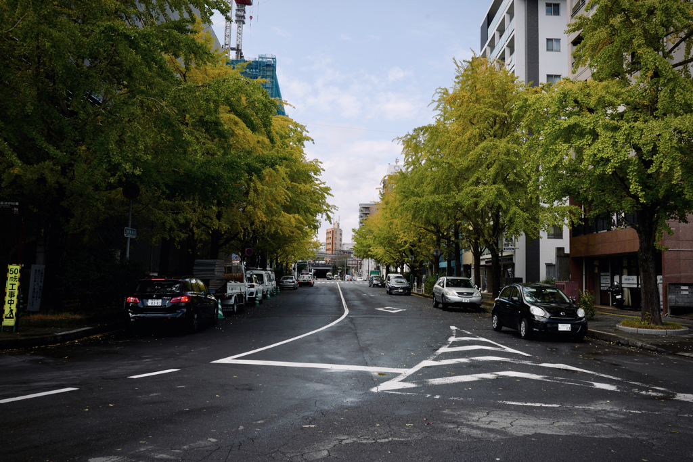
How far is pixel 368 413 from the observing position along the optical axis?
19.4ft

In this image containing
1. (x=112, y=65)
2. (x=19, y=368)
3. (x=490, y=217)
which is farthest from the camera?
(x=490, y=217)

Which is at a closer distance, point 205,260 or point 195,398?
point 195,398

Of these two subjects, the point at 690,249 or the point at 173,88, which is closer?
the point at 173,88

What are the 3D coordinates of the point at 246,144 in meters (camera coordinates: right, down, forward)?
(-3.71, -3.22, 19.06)

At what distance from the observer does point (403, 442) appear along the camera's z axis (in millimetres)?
4871

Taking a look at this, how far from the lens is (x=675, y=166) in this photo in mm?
12828

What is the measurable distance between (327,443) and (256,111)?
38.9ft

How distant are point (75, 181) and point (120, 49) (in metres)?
3.61

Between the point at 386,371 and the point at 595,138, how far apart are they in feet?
32.9

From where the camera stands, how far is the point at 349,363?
9.34 metres

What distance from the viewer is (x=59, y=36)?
1141 centimetres

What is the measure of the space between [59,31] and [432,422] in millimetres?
12042

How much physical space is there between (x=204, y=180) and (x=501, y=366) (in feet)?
35.1

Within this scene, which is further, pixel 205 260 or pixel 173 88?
pixel 205 260

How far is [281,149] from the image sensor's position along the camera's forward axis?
2266cm

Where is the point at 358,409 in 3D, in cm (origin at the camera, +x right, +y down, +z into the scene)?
(14, 212, 609)

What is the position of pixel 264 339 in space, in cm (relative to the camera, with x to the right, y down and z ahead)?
(-205, 270, 1278)

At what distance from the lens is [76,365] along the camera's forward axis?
349 inches

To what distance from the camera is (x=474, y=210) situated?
26.7 metres

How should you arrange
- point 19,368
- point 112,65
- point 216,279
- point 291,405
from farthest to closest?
1. point 216,279
2. point 112,65
3. point 19,368
4. point 291,405

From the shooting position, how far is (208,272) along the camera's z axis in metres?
24.3

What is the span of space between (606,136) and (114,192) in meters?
15.7
